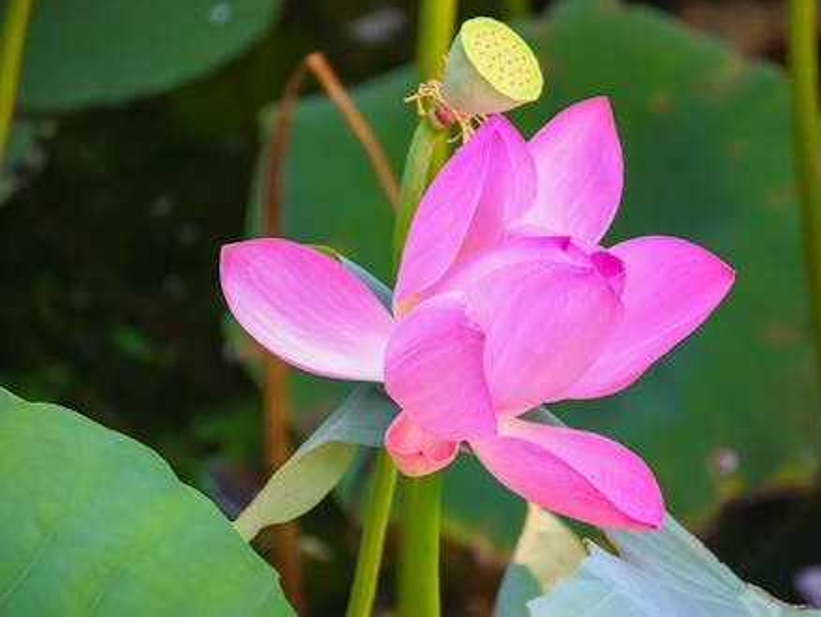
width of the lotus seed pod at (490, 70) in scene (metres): 0.042
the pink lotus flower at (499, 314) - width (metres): 0.196
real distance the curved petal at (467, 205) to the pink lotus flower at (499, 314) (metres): 0.047
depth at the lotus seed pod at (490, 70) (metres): 1.081
